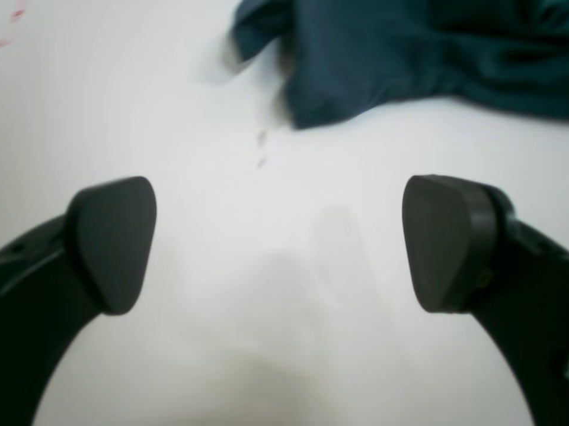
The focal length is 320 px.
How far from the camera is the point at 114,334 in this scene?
18.5 centimetres

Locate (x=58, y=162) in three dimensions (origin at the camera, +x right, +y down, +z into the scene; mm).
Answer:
(-167, -37, 238)

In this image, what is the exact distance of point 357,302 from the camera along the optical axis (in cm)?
16.3

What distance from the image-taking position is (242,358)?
0.546 feet

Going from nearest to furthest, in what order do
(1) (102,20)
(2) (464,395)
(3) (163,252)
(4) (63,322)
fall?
(4) (63,322), (2) (464,395), (3) (163,252), (1) (102,20)

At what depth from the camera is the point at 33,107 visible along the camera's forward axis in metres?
0.26

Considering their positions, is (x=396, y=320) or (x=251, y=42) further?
(x=251, y=42)

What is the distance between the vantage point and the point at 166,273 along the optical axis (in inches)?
7.51

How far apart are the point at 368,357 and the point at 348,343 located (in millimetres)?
11

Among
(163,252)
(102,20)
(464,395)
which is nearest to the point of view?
(464,395)

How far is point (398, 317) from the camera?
156mm

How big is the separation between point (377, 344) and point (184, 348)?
0.10 m

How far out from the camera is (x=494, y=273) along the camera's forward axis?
0.07 m

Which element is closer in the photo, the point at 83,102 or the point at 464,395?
the point at 464,395

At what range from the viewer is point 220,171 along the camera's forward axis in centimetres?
20.6

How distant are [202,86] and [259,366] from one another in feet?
0.61

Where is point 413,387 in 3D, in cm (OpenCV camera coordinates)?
(5.9, 8.1, 14.6)

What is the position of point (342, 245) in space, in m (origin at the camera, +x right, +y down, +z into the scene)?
(0.031, 0.018, 0.174)

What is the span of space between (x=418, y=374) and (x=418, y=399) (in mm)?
11

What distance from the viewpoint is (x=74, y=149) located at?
23.9 centimetres

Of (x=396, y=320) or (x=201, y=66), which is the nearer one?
(x=396, y=320)

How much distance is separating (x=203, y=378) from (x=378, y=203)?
5.17 inches

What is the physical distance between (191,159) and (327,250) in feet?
0.35
